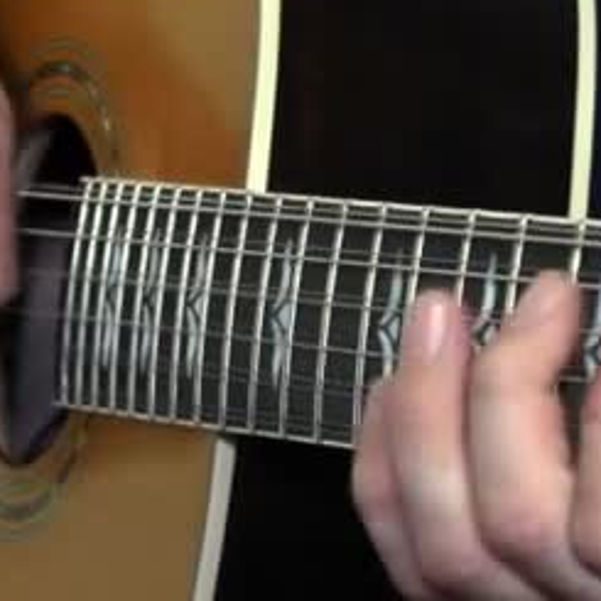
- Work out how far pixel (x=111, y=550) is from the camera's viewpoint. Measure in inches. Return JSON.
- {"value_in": 32.2}
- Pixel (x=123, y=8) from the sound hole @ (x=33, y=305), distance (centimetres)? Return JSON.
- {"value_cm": 9.0}
